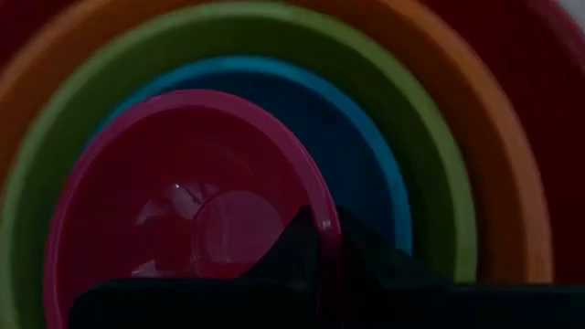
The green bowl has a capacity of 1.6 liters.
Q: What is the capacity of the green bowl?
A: The green bowl's capacity is 1.6 liters.
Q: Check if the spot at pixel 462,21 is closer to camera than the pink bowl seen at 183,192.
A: yes
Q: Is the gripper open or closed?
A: Closed or nearly closed
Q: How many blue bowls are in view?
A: One
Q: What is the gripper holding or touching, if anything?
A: The gripper appears to be pinching the rim of the pink bowl.
